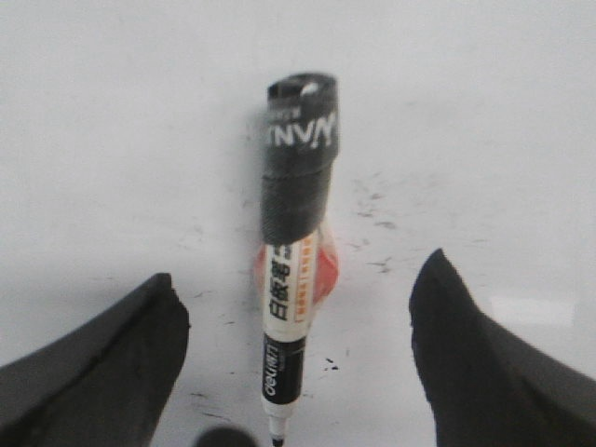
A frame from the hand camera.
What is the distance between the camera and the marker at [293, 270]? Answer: 138 mm
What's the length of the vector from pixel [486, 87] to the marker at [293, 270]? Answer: 78 mm
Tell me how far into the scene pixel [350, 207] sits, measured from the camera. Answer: 156 mm
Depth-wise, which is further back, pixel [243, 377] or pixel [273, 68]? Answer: pixel [243, 377]
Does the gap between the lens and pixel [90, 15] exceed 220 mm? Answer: no
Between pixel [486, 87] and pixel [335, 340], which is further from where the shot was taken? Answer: pixel [335, 340]
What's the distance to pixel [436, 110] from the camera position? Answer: 139 mm
